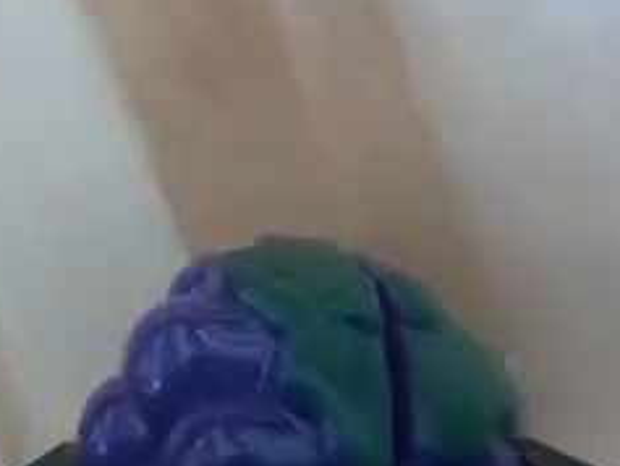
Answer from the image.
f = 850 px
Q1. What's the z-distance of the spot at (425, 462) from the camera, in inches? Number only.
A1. 3.2

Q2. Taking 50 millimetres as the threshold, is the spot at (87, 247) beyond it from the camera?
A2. Yes

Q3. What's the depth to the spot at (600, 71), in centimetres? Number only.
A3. 11.3

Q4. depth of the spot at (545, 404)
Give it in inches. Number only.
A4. 4.6

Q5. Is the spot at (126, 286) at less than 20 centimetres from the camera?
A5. Yes

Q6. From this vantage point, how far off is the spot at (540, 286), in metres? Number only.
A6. 0.116

